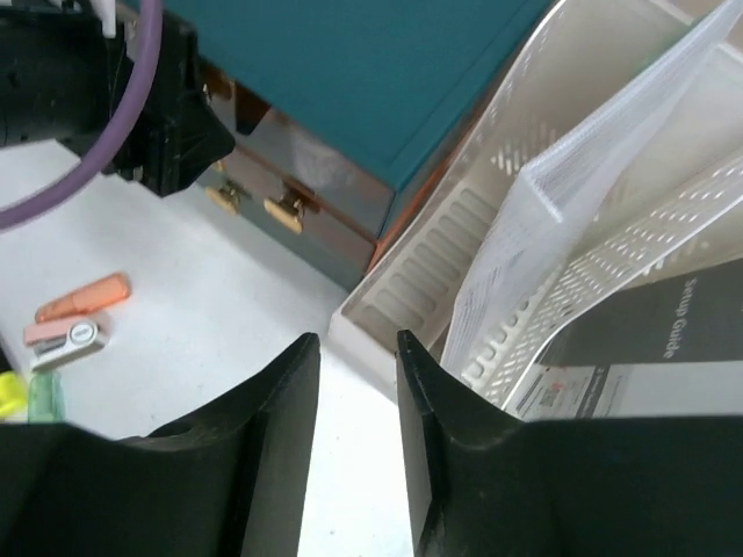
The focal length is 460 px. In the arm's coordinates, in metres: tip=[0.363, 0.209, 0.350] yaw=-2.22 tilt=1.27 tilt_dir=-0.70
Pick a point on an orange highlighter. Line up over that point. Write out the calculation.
Orange highlighter: at (99, 295)
Spot straight below the gripper: (317, 426)
Gap right in the image ~ -0.216 m
Gap up in the image ~ 0.117 m
Image right, in the arm's axes = (cos(yaw), sin(yaw)) = (cos(-2.22), sin(-2.22)) = (-0.605, -0.797)
Image up, in the arm's axes = (-sin(yaw), cos(yaw)) = (0.797, -0.605)
Move = gap right * image right + gap up * image up = -0.216 * (-0.605, -0.797) + 0.117 * (0.797, -0.605) = (0.224, 0.101) m
New position = tip + move = (0.363, 0.209) + (0.224, 0.101) = (0.587, 0.310) m
Length of the move = sqrt(0.224**2 + 0.101**2) = 0.246 m
Already lined up (within 0.02 m)? 0.246 >= 0.02, so no
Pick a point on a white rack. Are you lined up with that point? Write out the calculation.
White rack: at (592, 45)
Spot straight below the gripper: (317, 426)
Gap right in the image ~ 0.179 m
Gap up in the image ~ 0.246 m
Image right, in the arm's axes = (cos(yaw), sin(yaw)) = (cos(-2.22), sin(-2.22)) = (-0.605, -0.797)
Image up, in the arm's axes = (-sin(yaw), cos(yaw)) = (0.797, -0.605)
Move = gap right * image right + gap up * image up = 0.179 * (-0.605, -0.797) + 0.246 * (0.797, -0.605) = (0.088, -0.291) m
New position = tip + move = (0.363, 0.209) + (0.088, -0.291) = (0.451, -0.082) m
Length of the move = sqrt(0.088**2 + (-0.291)**2) = 0.304 m
Lined up (within 0.02 m)? 0.304 >= 0.02, so no
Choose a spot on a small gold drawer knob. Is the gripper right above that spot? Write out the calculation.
Small gold drawer knob: at (287, 209)
Spot straight below the gripper: (317, 426)
Gap right in the image ~ -0.036 m
Gap up in the image ~ 0.156 m
Image right, in the arm's axes = (cos(yaw), sin(yaw)) = (cos(-2.22), sin(-2.22)) = (-0.605, -0.797)
Image up, in the arm's axes = (-sin(yaw), cos(yaw)) = (0.797, -0.605)
Move = gap right * image right + gap up * image up = -0.036 * (-0.605, -0.797) + 0.156 * (0.797, -0.605) = (0.146, -0.066) m
New position = tip + move = (0.363, 0.209) + (0.146, -0.066) = (0.509, 0.143) m
Length of the move = sqrt(0.146**2 + (-0.066)**2) = 0.160 m
Lined up (within 0.02 m)? 0.160 >= 0.02, so no
